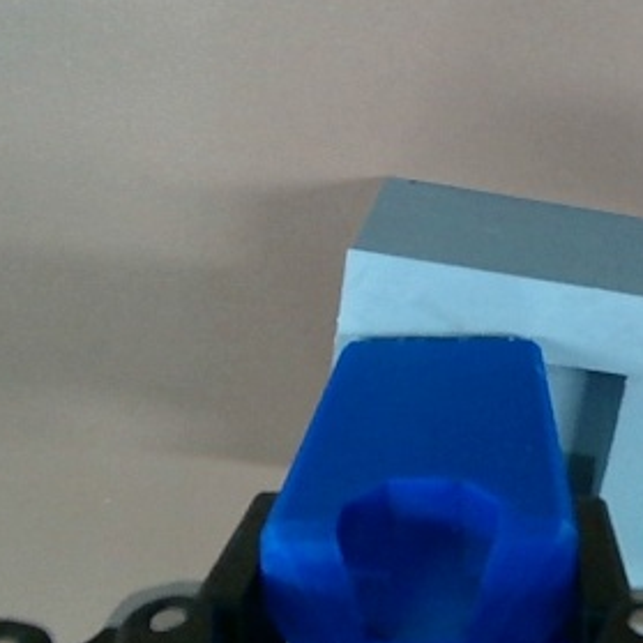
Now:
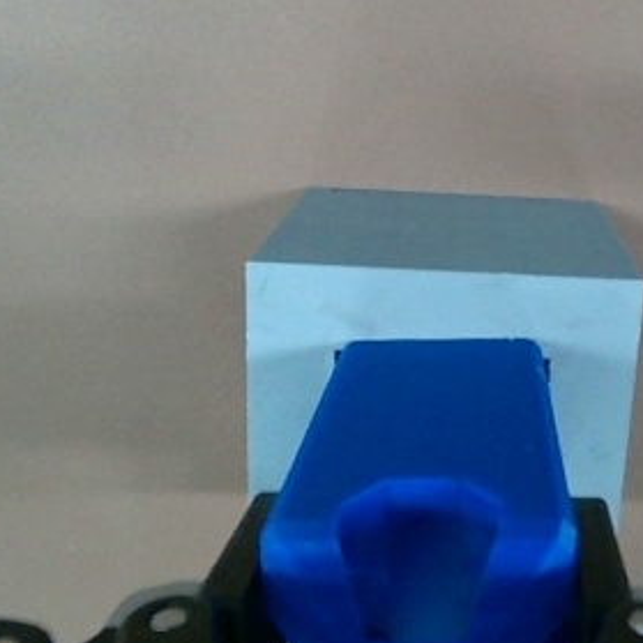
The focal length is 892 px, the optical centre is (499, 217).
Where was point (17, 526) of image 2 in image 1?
[56, 474]
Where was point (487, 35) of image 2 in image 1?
[580, 49]
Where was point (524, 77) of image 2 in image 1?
[611, 93]
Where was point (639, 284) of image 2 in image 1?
out of view
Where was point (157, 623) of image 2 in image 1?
on the gripper
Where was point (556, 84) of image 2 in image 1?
[641, 103]
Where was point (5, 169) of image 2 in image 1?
[92, 124]
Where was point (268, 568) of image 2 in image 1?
on the gripper
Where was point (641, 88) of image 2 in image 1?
out of view
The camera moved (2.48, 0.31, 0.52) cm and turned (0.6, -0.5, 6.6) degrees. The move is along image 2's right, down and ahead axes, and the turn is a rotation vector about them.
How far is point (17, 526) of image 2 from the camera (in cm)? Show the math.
In image 1: (56, 474)
Lens distortion: small
Corrected for the turn = (56, 474) rotated by (-0.6, 0.5, -6.6) degrees = (97, 532)
Parallax in x = 97 - 17 = 80 px
Pixels from centre = 97 - 499 = -402 px
Depth = (focal length * move right - pixels from centre * move ahead) / parallax = (892 * 2.48 - (-402) * 0.52) / 80 = (2212.16 - (-209.04)) / 80 = 2421.2 / 80 = 30.3 cm
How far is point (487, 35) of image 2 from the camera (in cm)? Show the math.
In image 1: (580, 49)
Lens distortion: small
Corrected for the turn = (580, 49) rotated by (-0.6, 0.5, -6.6) degrees = (568, 50)
Parallax in x = 568 - 487 = 81 px
Pixels from centre = 568 - 499 = 69 px
Depth = (focal length * move right - pixels from centre * move ahead) / parallax = (892 * 2.48 - 69 * 0.52) / 81 = (2212.16 - 35.88) / 81 = 2176.28 / 81 = 26.9 cm
